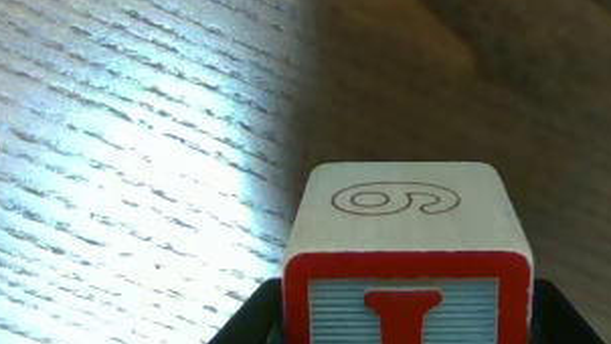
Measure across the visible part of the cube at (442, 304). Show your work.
True span ~ 3.1 cm
Edge pixels: (284, 304), (529, 304)
Apparent span = 529 - 284 = 245 px
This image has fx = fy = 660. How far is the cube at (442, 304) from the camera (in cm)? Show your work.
Depth = focal length * true span / apparent span = 660 * 3.1 / 245 = 8.4 cm
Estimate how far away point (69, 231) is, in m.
0.108
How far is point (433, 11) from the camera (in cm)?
10.2
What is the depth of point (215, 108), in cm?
10.4
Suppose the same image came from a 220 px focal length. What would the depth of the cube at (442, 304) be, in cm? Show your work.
Depth = focal length * true span / apparent span = 220 * 3.1 / 245 = 2.8 cm
